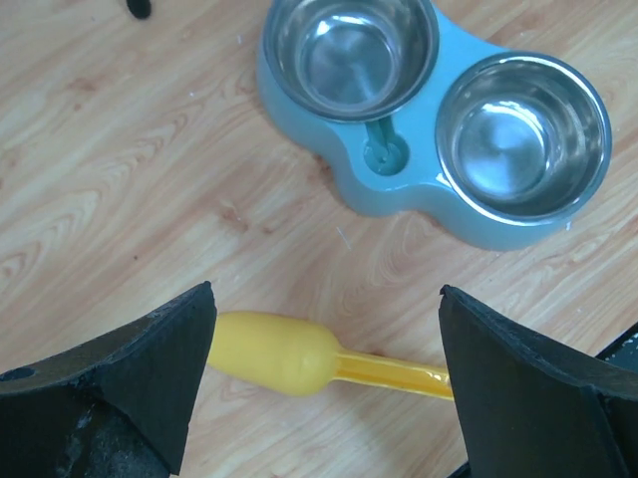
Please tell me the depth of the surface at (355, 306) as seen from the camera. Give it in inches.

14.5

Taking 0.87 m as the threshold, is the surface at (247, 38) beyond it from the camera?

No.

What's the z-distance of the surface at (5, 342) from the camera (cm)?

37.6

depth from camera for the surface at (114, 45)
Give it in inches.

15.4

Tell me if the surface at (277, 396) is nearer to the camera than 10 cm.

No.

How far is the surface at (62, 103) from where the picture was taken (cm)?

39.0

